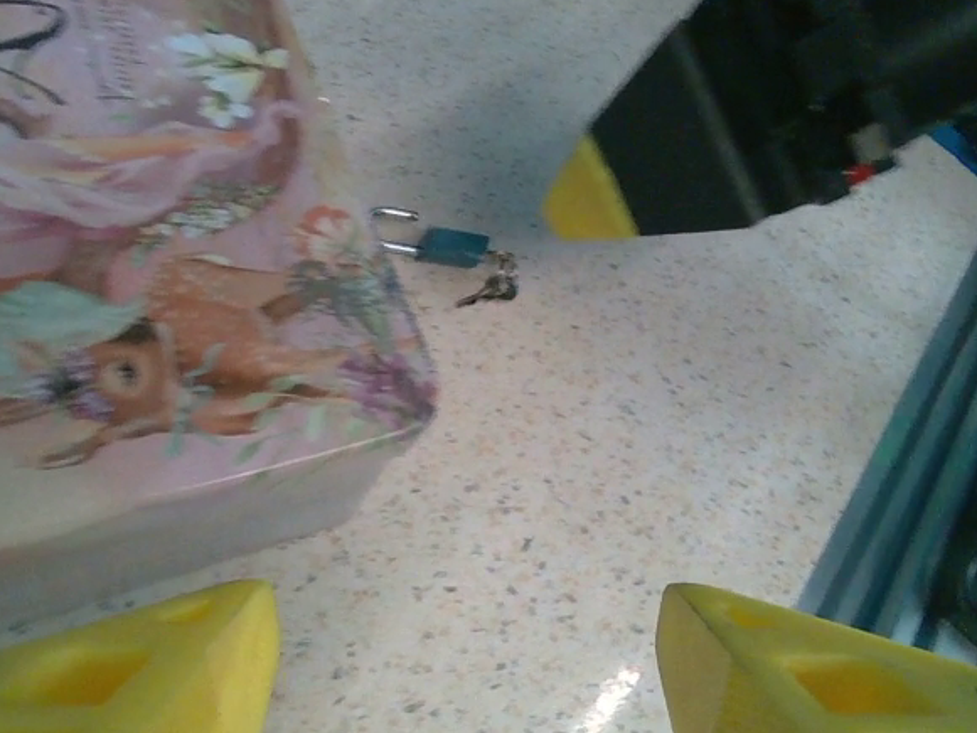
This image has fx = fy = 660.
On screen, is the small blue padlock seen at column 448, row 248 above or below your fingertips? Above
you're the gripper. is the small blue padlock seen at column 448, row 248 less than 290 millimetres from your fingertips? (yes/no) Yes
